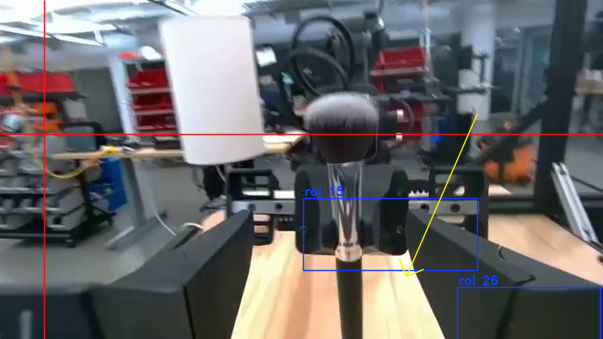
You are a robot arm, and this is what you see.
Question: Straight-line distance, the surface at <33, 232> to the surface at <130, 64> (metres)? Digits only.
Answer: 2.34

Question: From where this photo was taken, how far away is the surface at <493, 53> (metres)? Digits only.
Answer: 3.51

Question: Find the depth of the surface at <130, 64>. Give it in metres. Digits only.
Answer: 3.85

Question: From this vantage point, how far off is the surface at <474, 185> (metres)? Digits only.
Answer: 0.20

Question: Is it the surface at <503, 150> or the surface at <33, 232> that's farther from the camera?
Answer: surface at <33, 232>

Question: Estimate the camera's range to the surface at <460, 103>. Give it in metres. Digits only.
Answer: 3.50

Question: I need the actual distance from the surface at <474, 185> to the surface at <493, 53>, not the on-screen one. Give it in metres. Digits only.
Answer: 4.15

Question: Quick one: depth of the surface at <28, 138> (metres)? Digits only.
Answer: 2.14

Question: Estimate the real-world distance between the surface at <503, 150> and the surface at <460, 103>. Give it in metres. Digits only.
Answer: 3.31

